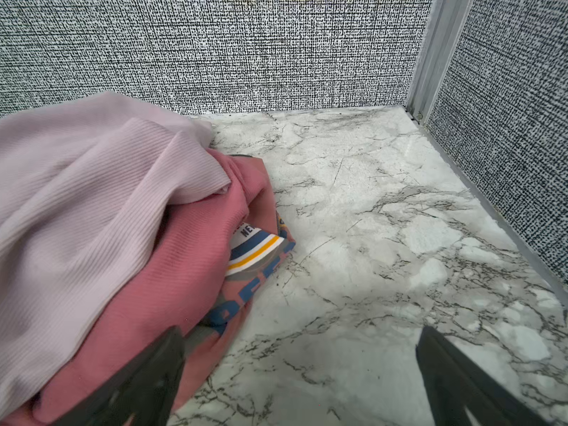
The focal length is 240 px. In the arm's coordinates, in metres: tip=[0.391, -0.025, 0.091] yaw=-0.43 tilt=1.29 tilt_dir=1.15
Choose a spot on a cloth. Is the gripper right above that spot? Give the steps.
Cloth: pixel (81, 169)
Where the gripper would land: (301, 390)
Error right in the image ≈ -0.112 m
Error up in the image ≈ 0.066 m
Image right, in the arm's axes = (cos(yaw), sin(yaw)) = (cos(-0.43), sin(-0.43)) = (0.909, -0.417)
Image up, in the arm's axes = (-sin(yaw), cos(yaw)) = (0.417, 0.909)
Move = error right × image right + error up × image up = -0.112 × (0.909, -0.417) + 0.066 × (0.417, 0.909) = (-0.074, 0.107) m
New position = tip + move = (0.391, -0.025) + (-0.074, 0.107) = (0.317, 0.082) m
Distance to move = √((-0.074)² + 0.107²) = 0.130 m
Lined up (within 0.02 m)? 0.130 ≥ 0.02, so no
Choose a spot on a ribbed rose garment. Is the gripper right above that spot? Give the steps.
Ribbed rose garment: pixel (169, 296)
Where the gripper would land: (301, 390)
Error right in the image ≈ -0.062 m
Error up in the image ≈ 0.021 m
Image right, in the arm's axes = (cos(yaw), sin(yaw)) = (cos(-0.43), sin(-0.43)) = (0.909, -0.417)
Image up, in the arm's axes = (-sin(yaw), cos(yaw)) = (0.417, 0.909)
Move = error right × image right + error up × image up = -0.062 × (0.909, -0.417) + 0.021 × (0.417, 0.909) = (-0.048, 0.045) m
New position = tip + move = (0.391, -0.025) + (-0.048, 0.045) = (0.343, 0.020) m
Distance to move = √((-0.048)² + 0.045²) = 0.066 m
Lined up (within 0.02 m)? 0.066 ≥ 0.02, so no
